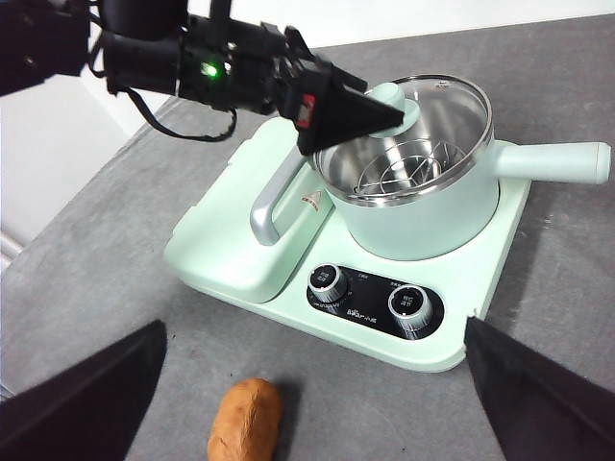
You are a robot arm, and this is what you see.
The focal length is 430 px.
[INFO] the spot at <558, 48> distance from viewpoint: 596 millimeters
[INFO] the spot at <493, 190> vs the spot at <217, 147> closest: the spot at <493, 190>
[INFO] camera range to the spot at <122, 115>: 1565 millimeters
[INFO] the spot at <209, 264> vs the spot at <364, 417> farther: the spot at <209, 264>
